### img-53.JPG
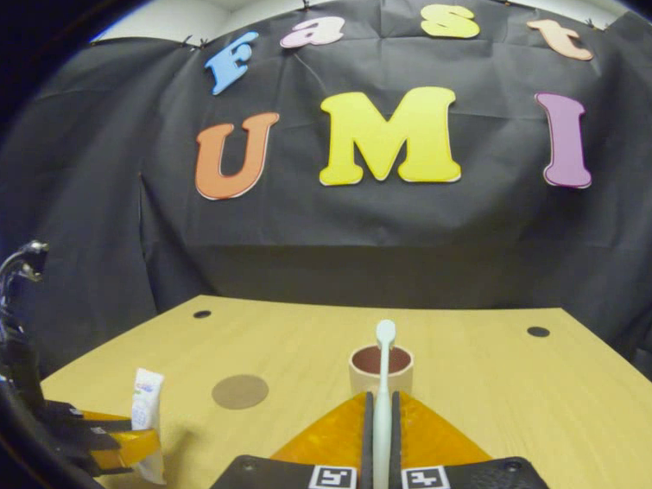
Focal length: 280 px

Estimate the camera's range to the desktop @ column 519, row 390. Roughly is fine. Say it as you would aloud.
two hundred sixty-six millimetres

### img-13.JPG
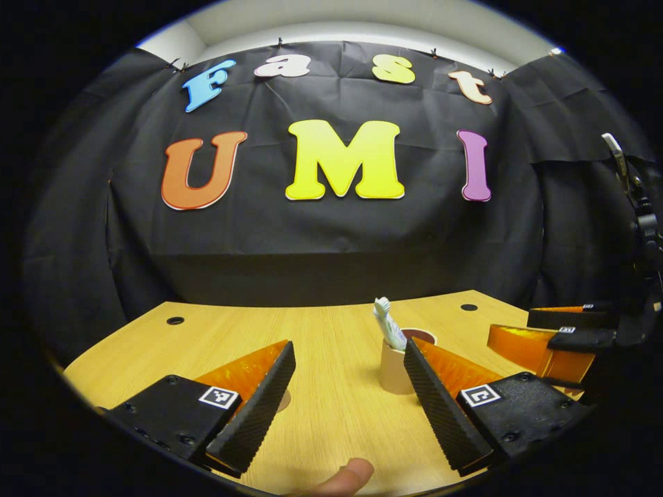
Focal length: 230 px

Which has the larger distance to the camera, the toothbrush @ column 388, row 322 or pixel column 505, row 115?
pixel column 505, row 115

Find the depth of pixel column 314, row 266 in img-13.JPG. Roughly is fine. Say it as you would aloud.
six hundred nine millimetres

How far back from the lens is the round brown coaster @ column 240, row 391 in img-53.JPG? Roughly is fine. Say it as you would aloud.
three hundred fifty-one millimetres

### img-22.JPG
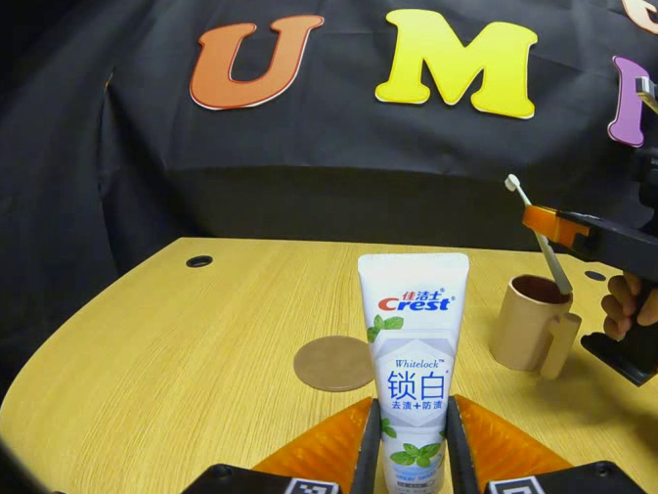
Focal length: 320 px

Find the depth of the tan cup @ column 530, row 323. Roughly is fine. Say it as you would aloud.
two hundred thirty-seven millimetres

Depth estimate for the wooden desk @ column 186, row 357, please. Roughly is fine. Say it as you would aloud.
three hundred seven millimetres

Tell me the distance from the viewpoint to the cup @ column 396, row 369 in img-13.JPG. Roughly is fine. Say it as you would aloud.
two hundred thirty-three millimetres

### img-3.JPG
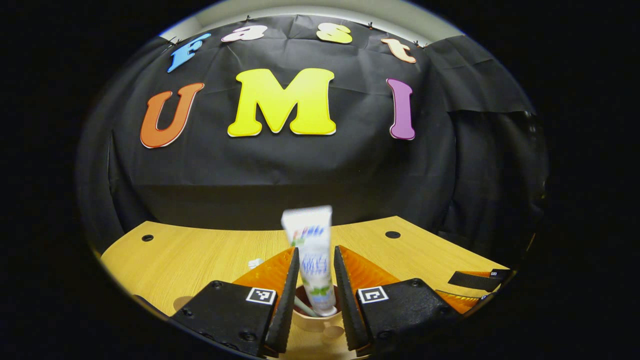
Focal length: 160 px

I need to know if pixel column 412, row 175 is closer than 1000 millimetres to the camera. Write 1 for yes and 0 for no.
1

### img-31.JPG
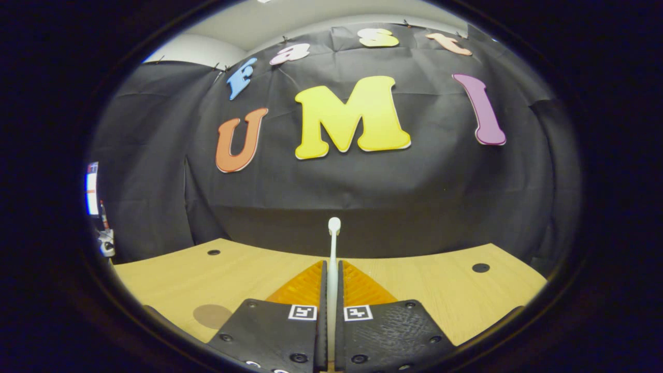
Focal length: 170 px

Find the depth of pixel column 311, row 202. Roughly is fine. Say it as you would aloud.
four hundred seventy-three millimetres

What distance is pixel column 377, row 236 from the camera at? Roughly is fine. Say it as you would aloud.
four hundred twenty-eight millimetres

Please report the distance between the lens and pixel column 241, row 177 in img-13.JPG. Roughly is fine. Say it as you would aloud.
five hundred seventy-seven millimetres

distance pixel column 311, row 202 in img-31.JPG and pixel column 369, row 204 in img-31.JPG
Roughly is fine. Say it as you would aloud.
one hundred sixty-six millimetres

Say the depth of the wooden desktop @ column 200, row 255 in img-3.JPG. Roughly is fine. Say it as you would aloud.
two hundred eighty-four millimetres

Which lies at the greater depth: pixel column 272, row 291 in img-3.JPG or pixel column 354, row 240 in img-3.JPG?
pixel column 354, row 240 in img-3.JPG

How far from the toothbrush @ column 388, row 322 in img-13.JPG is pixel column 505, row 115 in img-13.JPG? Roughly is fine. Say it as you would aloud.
one thousand one hundred forty millimetres

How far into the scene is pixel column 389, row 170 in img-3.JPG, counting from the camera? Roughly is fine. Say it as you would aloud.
five hundred sixty-three millimetres

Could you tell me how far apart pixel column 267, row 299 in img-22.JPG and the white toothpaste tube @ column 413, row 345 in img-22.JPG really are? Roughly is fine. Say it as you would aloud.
three hundred fifty-four millimetres

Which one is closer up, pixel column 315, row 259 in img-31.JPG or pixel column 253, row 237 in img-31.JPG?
pixel column 315, row 259 in img-31.JPG

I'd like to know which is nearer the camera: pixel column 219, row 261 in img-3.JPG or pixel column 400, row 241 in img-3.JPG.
pixel column 219, row 261 in img-3.JPG

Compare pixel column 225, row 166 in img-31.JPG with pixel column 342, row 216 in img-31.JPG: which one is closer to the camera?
pixel column 342, row 216 in img-31.JPG

